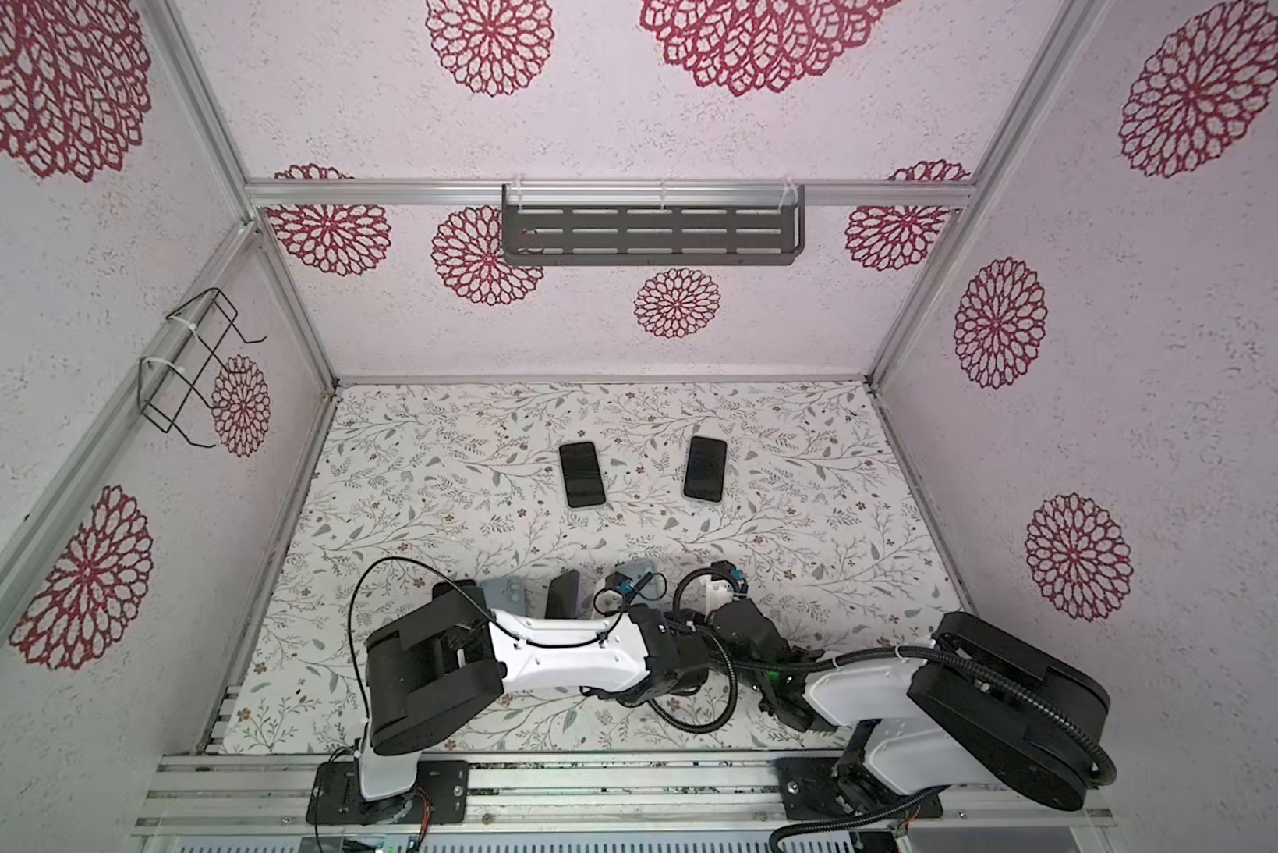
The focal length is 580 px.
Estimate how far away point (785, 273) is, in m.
1.09
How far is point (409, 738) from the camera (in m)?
0.45
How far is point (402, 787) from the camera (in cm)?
62.9
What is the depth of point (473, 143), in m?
0.90
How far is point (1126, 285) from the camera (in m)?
0.72
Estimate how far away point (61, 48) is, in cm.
62.6
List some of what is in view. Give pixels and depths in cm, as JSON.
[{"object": "black phone", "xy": [582, 480], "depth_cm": 106.9}]
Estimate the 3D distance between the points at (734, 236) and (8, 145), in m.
0.90
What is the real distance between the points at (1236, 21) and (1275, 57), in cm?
6.9
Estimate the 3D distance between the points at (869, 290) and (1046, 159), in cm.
33.1
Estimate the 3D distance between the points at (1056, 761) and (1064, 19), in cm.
90.3
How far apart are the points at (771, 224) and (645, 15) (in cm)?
35.9
